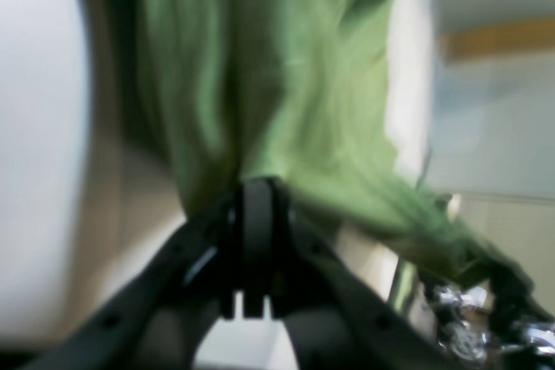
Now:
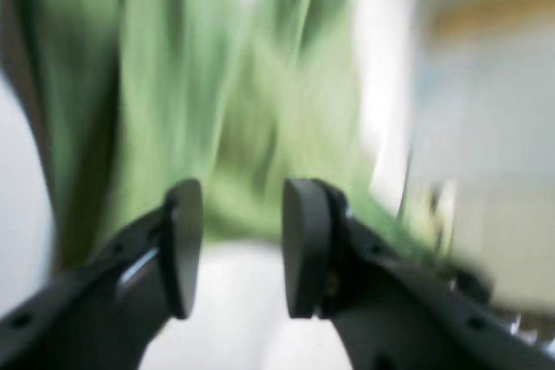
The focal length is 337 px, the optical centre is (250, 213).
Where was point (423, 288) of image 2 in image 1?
on the gripper
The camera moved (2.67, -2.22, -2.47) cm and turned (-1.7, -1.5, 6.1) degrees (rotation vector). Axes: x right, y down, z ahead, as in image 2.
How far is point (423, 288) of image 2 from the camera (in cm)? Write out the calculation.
Match in image 1: it moves with the camera, so can't triangulate
Depth ~ 6.8 cm
